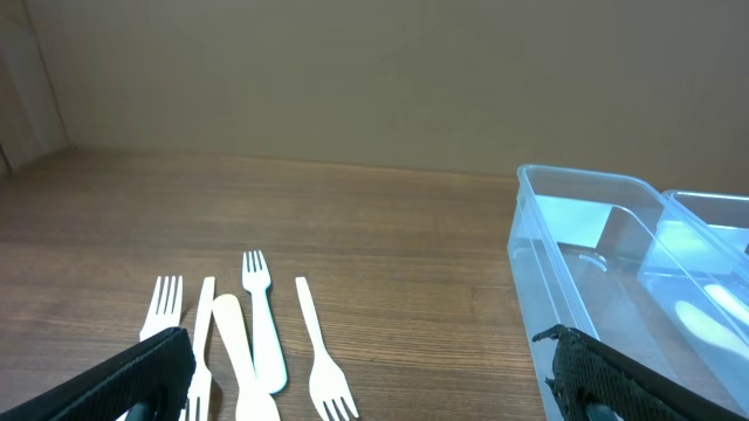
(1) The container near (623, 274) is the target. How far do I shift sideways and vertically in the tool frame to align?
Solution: right 26.9 cm; down 16.9 cm
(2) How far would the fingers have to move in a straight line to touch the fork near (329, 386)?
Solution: approx. 19.9 cm
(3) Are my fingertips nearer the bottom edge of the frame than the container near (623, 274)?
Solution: yes
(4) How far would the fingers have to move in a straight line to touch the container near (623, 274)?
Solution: approx. 41.6 cm
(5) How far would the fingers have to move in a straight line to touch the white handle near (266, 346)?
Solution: approx. 22.6 cm
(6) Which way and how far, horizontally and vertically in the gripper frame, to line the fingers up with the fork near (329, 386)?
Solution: left 3.2 cm; down 15.8 cm
